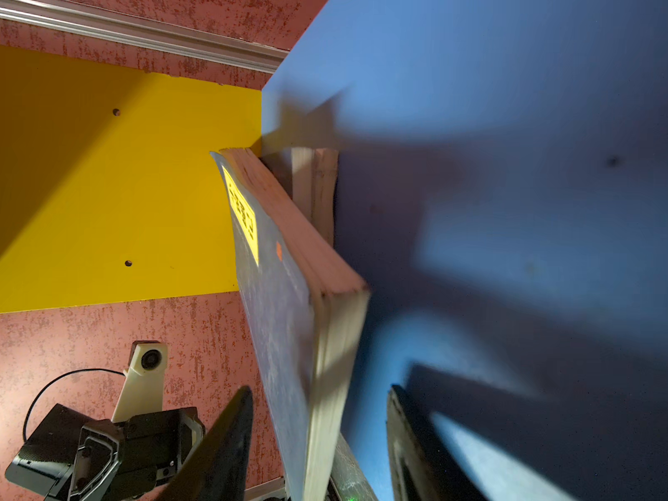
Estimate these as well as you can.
Point 450,148 lies at roughly 76 millimetres from the camera.
Of point 85,161 and point 153,265, the one farther from the camera is point 153,265.
Point 137,234 has a depth from the camera of 259 millimetres.
Straight-line distance, point 450,148 to point 137,234: 288 millimetres.
Relative to the camera, point 149,418 is deeper than point 468,395 by 232 millimetres.
